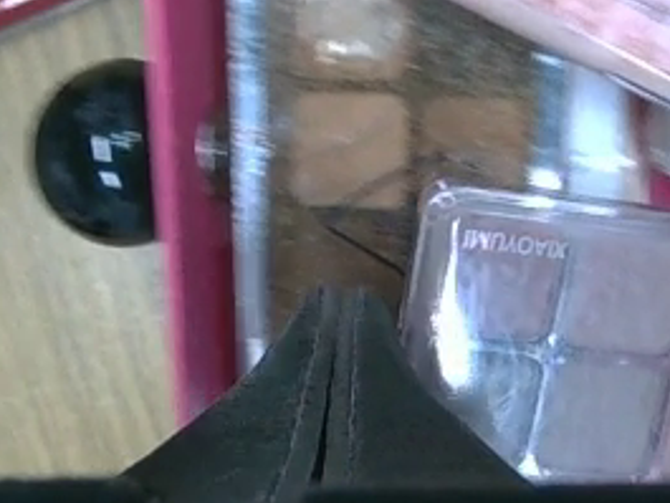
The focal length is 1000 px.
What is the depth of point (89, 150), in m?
0.153
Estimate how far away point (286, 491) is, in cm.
7.6
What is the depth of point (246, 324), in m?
0.161
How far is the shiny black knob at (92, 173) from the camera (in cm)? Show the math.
Actual span ≈ 2.7 cm
Opposite edges: (86, 69), (97, 240)
Span in pixels = √((97 - 86)² + (240 - 69)²) = 171 px
Distance = focal length × actual span / span in pixels = 1000 × 2.7 / 171 = 15.8 cm
